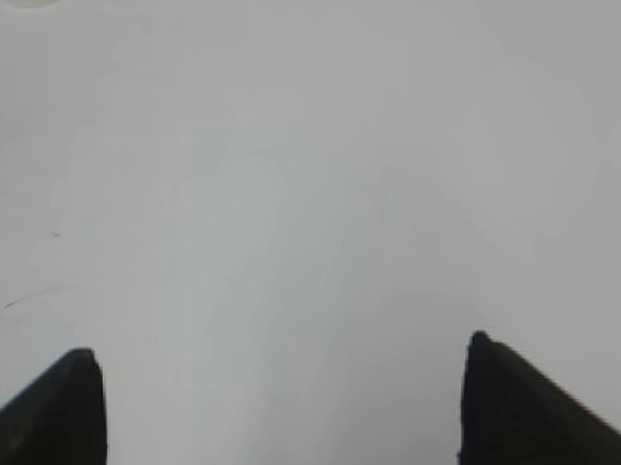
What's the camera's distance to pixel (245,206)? Looks like 40.7 centimeters.
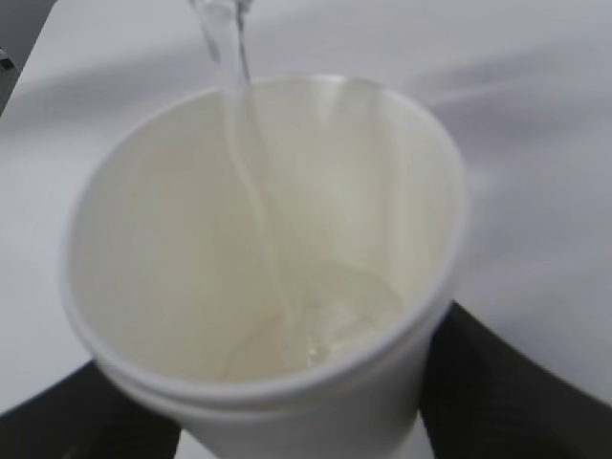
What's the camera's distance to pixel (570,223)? Looks like 23.1 centimeters.
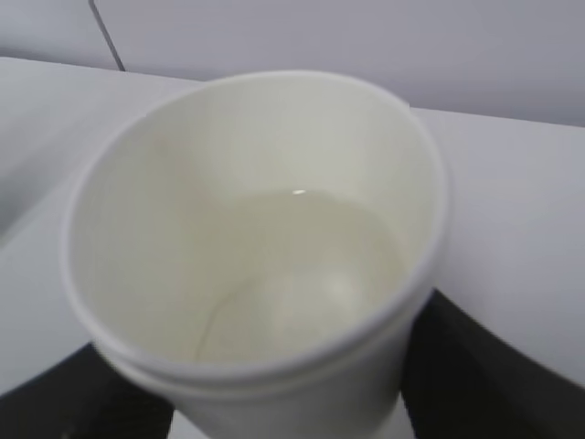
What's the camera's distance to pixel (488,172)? Looks like 23.3 centimeters.
